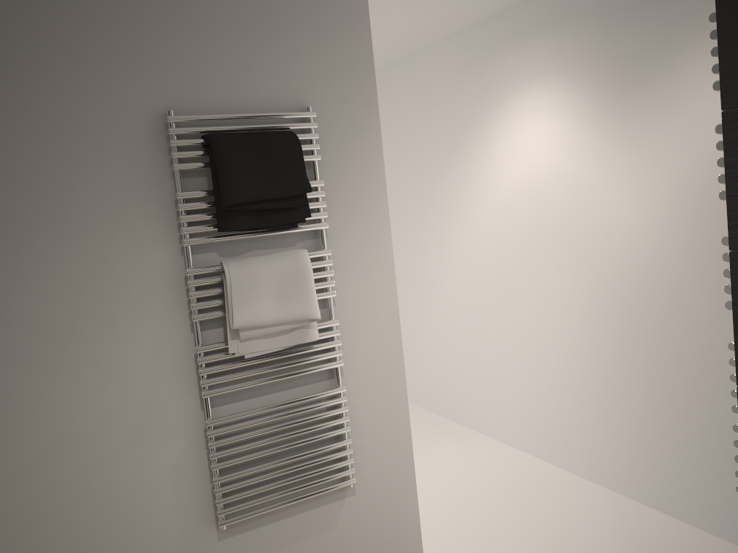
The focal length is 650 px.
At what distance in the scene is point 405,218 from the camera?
15.4 ft

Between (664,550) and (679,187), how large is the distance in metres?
1.52

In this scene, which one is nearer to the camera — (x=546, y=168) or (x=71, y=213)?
(x=71, y=213)

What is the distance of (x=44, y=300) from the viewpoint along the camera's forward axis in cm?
178

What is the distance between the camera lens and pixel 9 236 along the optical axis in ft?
5.67

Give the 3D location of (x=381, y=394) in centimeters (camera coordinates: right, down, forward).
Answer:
(4, 42, 230)

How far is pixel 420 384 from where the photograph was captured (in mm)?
4850

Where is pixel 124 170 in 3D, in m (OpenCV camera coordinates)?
(-0.70, -0.31, 1.85)

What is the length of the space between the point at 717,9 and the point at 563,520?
2.49 m

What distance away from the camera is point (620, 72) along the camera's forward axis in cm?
287

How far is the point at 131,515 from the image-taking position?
1.92 metres

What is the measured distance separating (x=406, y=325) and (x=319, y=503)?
2.76 meters

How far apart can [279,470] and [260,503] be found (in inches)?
4.4

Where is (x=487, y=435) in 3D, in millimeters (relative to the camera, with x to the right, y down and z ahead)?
(763, 1017, 4186)

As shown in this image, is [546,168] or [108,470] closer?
[108,470]

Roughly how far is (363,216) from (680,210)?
4.66 feet

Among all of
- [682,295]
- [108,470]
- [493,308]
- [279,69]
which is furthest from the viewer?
[493,308]

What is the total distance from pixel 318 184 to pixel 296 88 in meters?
0.32

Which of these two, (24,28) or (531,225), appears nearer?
(24,28)

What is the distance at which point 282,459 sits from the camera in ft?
6.86

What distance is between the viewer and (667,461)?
298cm

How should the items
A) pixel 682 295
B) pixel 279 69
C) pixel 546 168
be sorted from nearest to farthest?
pixel 279 69, pixel 682 295, pixel 546 168

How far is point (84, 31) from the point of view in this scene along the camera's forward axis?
1.78m
